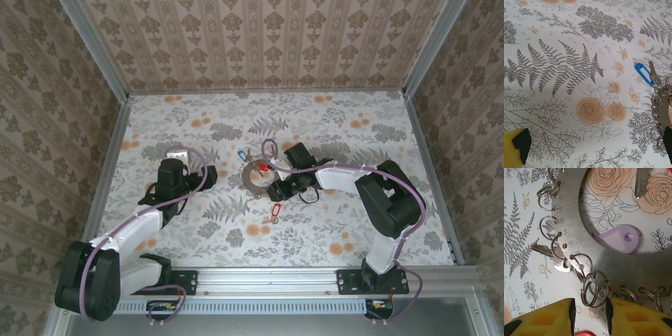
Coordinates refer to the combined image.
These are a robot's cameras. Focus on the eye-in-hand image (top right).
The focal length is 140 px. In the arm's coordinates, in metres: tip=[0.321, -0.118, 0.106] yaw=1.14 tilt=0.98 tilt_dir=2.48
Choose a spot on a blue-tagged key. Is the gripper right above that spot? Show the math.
Blue-tagged key: at (643, 72)
Going straight down, the gripper lands at: (573, 144)
Gap right in the picture ≈ 0.124 m
Gap up in the picture ≈ 0.126 m
Picture right, in the arm's axes = (cos(yaw), sin(yaw)) = (cos(1.14), sin(1.14)) = (0.418, 0.909)
Picture up, in the arm's axes = (-sin(yaw), cos(yaw)) = (-0.909, 0.418)
Move = gap right × picture right + gap up × picture up = 0.124 × (0.418, 0.909) + 0.126 × (-0.909, 0.418) = (-0.063, 0.165) m
Goal = tip + move = (0.321, -0.118) + (-0.063, 0.165) = (0.258, 0.047) m
Length of the move = √((-0.063)² + 0.165²) = 0.177 m
Lined up (within 0.02 m)? 0.177 ≥ 0.02, so no
